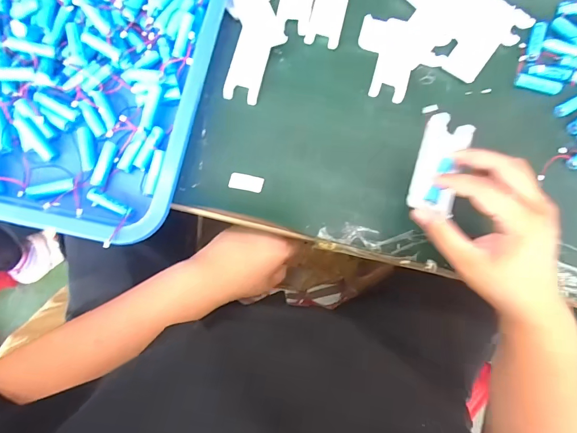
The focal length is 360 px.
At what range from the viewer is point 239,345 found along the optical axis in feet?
1.093

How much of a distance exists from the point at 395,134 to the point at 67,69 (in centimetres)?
37.6

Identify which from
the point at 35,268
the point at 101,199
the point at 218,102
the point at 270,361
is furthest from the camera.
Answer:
the point at 35,268

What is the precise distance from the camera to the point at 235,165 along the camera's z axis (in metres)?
0.407

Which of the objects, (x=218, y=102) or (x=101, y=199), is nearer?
(x=101, y=199)

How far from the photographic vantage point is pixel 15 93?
15.25 inches

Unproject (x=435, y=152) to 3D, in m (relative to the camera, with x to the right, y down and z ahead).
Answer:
(0.147, -0.064, 0.363)

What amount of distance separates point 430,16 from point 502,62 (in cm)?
10.6

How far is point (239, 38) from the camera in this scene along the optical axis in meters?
0.431

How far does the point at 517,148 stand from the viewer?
429 mm

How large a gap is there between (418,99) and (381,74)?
5.3cm

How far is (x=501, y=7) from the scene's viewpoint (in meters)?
0.445

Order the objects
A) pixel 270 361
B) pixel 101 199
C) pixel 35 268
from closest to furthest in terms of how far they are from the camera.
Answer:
pixel 270 361 → pixel 101 199 → pixel 35 268

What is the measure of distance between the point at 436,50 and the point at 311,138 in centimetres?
18.4

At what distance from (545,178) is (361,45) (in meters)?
0.265

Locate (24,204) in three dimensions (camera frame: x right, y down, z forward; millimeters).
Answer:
(-279, -13, 384)

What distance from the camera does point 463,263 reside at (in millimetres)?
327

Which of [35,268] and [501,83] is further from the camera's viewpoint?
[35,268]

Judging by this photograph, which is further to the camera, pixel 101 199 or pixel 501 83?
pixel 501 83

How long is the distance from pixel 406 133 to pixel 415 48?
10.2 centimetres

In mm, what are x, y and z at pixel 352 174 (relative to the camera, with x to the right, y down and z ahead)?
(74, -49, 419)

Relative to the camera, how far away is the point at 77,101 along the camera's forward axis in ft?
1.284

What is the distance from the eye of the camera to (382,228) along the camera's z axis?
40.1 cm
